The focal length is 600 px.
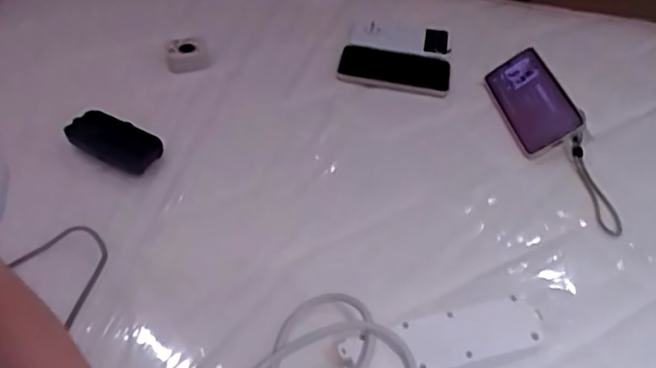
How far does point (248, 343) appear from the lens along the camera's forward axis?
1.876ft

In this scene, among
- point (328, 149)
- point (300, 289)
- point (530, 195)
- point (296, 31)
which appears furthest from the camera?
point (296, 31)

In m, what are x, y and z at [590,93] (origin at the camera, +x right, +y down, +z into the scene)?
(0.444, -0.153, 1.015)

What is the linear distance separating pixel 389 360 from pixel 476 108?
40.9cm

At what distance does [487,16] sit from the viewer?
3.466 feet

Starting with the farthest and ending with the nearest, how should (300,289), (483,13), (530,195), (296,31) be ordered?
(483,13) > (296,31) > (530,195) > (300,289)

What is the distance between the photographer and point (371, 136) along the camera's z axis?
780 mm

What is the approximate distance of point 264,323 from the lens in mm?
575

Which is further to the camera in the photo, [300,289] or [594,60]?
[594,60]

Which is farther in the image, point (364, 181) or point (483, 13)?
point (483, 13)

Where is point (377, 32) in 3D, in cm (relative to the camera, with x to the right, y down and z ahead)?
(7.5, -23.0, 90.9)

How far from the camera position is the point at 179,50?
2.700 ft

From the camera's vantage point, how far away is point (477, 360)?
51.3 centimetres

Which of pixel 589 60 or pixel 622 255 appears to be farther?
pixel 589 60

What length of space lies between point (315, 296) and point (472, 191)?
0.250 metres

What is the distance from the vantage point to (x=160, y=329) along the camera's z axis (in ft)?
1.902

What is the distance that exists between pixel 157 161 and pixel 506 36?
66.0cm

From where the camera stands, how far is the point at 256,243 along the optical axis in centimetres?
64.6

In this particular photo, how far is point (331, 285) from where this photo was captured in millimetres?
582

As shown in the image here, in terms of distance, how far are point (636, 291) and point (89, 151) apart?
611mm

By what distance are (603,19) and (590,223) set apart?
1.656ft

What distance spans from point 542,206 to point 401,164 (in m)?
0.174

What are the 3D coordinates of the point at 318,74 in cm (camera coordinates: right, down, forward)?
(-1.4, -15.9, 86.6)
